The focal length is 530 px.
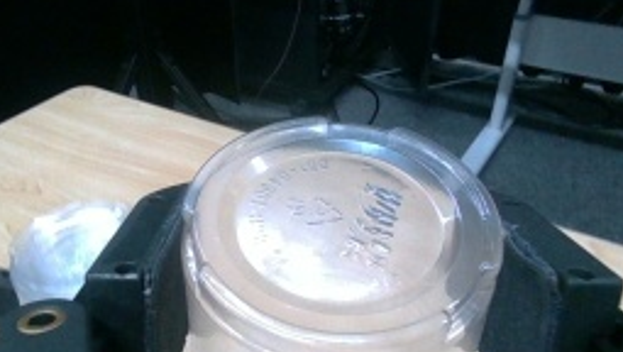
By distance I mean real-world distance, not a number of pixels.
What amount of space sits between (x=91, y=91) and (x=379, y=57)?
1.675m

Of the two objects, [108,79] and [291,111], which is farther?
[291,111]

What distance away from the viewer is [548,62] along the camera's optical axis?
5.294ft

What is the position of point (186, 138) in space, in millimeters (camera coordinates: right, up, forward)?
(-141, 42, 595)

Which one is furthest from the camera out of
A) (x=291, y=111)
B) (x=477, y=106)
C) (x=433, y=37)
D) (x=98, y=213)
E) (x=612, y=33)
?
(x=477, y=106)

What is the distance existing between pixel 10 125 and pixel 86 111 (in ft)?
0.293

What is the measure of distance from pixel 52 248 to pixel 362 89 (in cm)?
192.8

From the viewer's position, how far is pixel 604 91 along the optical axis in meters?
1.987

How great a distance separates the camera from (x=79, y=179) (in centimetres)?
52.6

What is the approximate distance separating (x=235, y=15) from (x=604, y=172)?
1.185 m

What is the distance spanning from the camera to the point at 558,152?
1.713 meters

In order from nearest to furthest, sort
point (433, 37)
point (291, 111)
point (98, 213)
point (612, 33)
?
point (98, 213) < point (612, 33) < point (433, 37) < point (291, 111)

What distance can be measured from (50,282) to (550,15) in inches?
65.36

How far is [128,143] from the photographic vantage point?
584 mm

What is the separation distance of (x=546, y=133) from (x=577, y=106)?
202mm

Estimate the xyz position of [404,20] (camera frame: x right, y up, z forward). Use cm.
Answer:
(34.6, 58.4, 206.6)

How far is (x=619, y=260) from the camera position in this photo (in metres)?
0.441

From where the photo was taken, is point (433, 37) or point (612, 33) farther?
point (433, 37)

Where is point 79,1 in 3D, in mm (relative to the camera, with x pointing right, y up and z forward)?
(-603, 453, 1356)

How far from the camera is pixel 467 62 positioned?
7.163 feet

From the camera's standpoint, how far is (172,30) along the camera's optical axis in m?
1.670

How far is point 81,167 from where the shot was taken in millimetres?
543

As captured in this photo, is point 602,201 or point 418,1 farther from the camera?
point 418,1
